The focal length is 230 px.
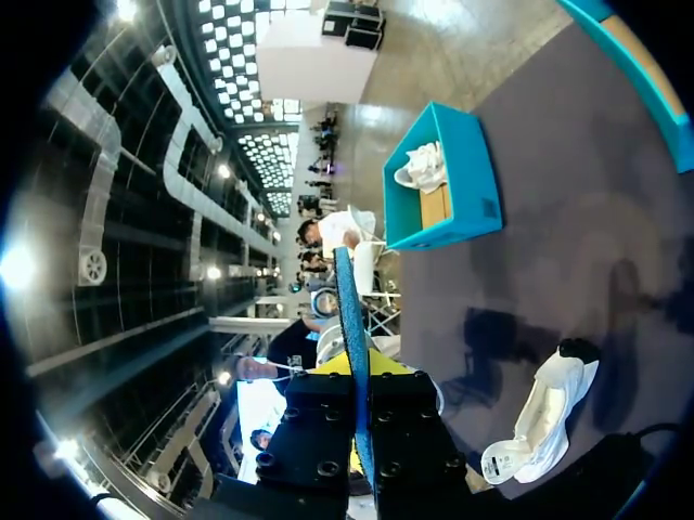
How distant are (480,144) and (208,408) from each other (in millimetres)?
7481

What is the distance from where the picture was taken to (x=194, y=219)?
4981 mm

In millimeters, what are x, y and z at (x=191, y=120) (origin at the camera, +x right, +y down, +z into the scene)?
(-4457, -3798, 3748)

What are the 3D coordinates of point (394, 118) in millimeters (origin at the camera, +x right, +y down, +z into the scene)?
(473, -2211, 2880)

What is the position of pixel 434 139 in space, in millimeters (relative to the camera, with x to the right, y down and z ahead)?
(195, -346, 531)

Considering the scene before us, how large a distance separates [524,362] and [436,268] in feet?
1.35

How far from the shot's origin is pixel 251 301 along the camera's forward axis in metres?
7.03

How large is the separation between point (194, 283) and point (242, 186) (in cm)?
371.6

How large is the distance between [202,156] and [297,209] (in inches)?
143.68

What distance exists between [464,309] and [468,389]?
22.2 centimetres

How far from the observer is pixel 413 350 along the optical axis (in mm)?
838

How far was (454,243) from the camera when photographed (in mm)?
596

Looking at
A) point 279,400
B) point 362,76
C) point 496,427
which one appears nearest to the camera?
point 496,427

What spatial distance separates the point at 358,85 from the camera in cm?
427.2

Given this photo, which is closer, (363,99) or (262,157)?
(363,99)

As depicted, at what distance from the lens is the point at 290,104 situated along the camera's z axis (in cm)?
539.3

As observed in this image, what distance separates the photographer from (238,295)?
693.2cm

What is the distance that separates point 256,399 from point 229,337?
5.83 meters

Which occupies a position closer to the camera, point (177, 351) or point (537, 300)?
point (537, 300)

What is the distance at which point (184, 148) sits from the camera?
3.94 meters

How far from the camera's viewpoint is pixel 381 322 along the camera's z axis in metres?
2.96

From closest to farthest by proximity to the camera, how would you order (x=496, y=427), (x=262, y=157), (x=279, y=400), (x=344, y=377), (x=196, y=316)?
(x=344, y=377)
(x=496, y=427)
(x=279, y=400)
(x=196, y=316)
(x=262, y=157)
